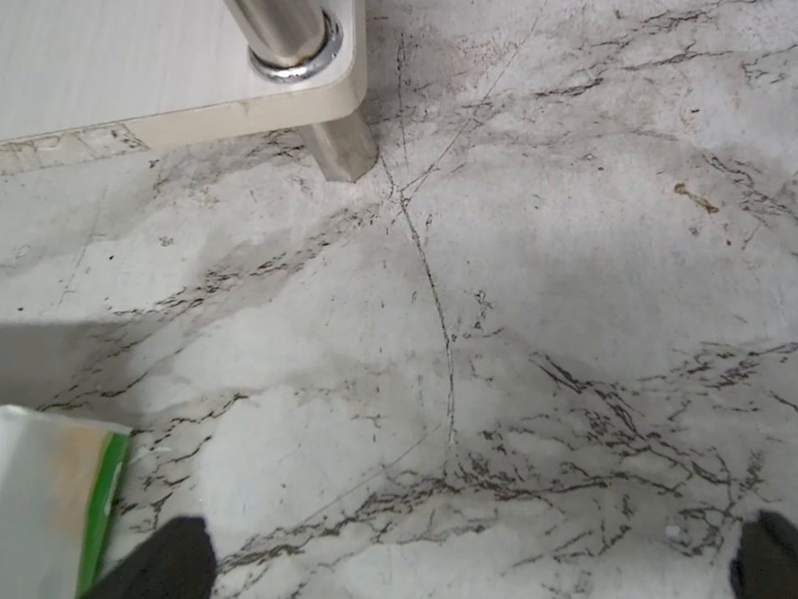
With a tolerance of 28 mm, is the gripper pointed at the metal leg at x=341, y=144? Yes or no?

No

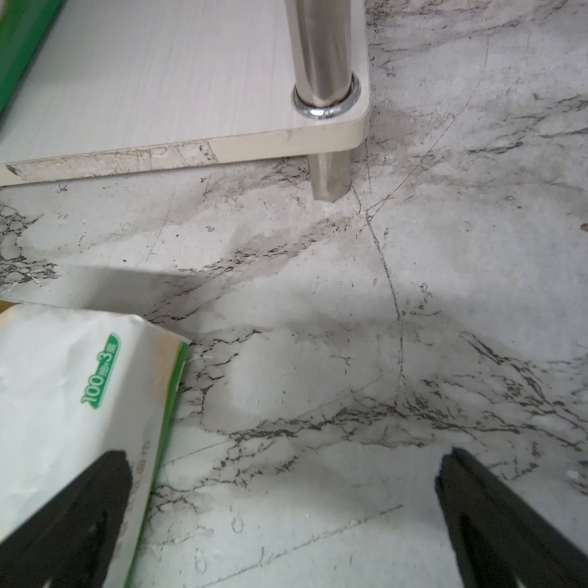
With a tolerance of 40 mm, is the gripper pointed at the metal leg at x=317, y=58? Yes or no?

No

